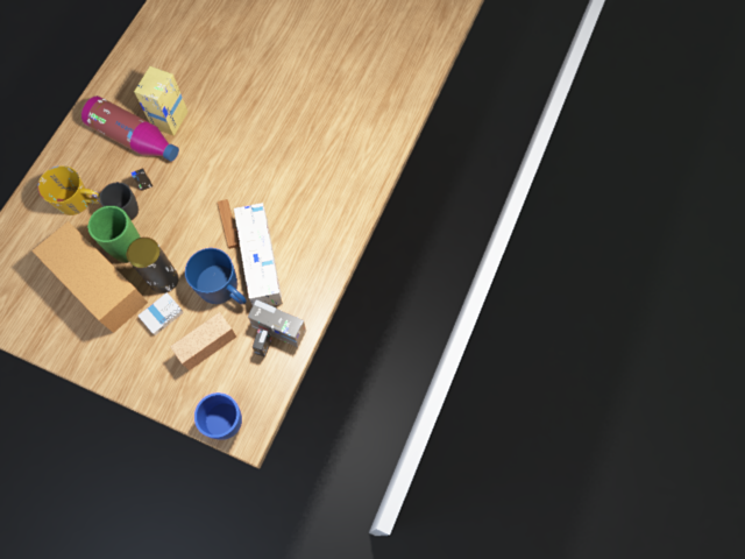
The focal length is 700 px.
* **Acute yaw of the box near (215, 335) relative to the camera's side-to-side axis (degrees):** 38
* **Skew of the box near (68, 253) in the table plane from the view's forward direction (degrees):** 49
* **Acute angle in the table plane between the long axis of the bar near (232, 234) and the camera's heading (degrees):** 19
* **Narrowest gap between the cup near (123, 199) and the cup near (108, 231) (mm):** 14
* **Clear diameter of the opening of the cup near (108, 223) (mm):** 60
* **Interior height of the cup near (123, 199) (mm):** 57
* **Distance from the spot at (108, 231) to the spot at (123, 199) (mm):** 86
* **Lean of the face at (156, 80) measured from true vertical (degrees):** 90
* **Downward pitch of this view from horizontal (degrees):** 70
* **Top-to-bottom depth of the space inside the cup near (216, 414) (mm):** 56
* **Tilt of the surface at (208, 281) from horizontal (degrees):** 0
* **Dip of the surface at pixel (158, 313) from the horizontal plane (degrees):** 0
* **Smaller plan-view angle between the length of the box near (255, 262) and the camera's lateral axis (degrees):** 78
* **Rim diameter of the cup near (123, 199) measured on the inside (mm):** 52
